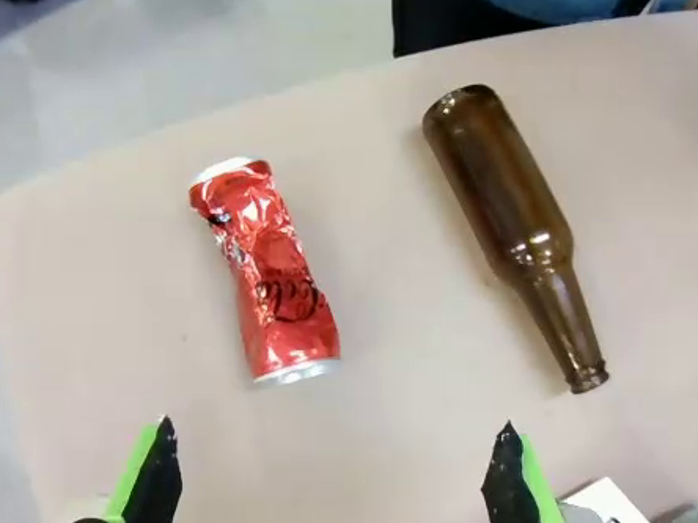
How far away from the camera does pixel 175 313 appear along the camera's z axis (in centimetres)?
34.8

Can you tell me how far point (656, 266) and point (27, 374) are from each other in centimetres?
44.1

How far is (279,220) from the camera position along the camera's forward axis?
324 mm

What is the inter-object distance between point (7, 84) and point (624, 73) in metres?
1.605

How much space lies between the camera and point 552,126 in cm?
39.0

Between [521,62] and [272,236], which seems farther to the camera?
[521,62]

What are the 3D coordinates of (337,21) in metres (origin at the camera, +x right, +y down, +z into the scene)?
(-0.021, -0.650, 1.453)

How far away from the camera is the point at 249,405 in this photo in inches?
13.18

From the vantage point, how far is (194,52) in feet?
4.661

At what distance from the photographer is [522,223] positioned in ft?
1.052

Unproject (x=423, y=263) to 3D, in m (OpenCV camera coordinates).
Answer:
(0.048, 0.001, 0.361)

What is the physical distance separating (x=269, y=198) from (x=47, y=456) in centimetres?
22.2

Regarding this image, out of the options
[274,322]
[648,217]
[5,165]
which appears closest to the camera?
[274,322]

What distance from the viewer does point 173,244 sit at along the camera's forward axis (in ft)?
1.180

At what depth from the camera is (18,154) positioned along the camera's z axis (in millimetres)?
1337

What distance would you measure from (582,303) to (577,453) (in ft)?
0.318

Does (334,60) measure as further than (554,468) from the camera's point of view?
Yes

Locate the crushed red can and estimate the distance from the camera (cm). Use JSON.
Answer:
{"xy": [268, 292], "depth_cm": 30.4}
